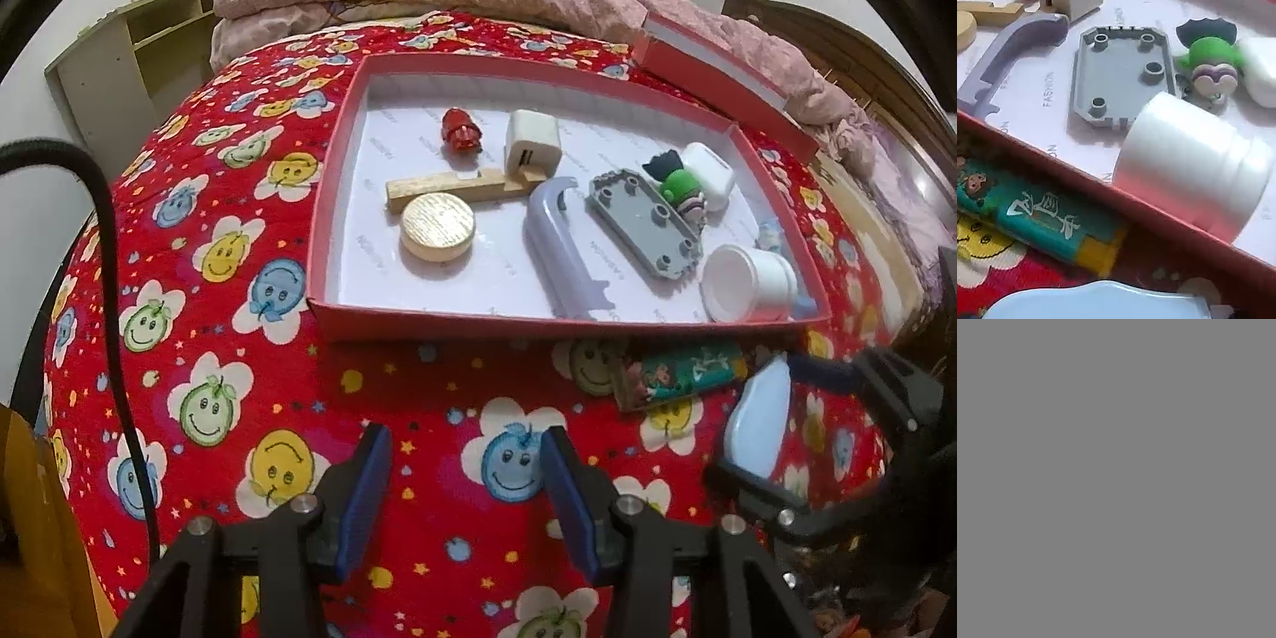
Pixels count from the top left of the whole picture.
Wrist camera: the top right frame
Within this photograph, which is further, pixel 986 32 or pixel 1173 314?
pixel 986 32

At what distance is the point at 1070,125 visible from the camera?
5.87 inches

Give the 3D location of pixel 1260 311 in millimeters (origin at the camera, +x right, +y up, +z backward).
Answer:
(53, -53, -110)

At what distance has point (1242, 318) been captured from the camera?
9.6 centimetres

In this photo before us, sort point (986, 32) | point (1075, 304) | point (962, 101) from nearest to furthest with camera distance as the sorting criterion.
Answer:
point (1075, 304), point (962, 101), point (986, 32)

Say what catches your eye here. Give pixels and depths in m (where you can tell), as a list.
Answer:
- lilac handle [1004,58]: 0.162 m
- white bottle [1189,171]: 0.096 m
- grey plate [1121,79]: 0.160 m
- red box [1013,135]
- teal lighter [1036,216]: 0.116 m

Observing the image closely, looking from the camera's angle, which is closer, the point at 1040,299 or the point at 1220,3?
the point at 1040,299

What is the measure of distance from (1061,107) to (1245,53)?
0.09 m

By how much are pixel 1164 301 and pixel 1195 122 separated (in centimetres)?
5.5

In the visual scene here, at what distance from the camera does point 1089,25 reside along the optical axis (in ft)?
0.62

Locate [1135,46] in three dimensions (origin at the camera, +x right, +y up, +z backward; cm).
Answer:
(1.0, 5.9, -17.4)

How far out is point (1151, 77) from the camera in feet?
0.52

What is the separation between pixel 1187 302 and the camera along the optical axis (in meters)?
0.10

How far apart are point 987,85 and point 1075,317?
0.10 meters

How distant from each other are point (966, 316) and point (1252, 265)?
0.296 feet

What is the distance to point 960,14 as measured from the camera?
0.18 meters

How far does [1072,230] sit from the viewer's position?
11.4cm

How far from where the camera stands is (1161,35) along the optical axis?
17.3 centimetres
